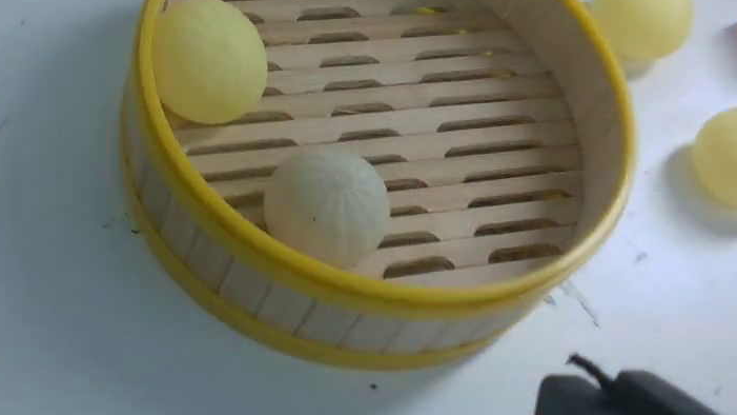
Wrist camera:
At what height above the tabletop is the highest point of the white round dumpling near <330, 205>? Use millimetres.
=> Approx. 62 mm
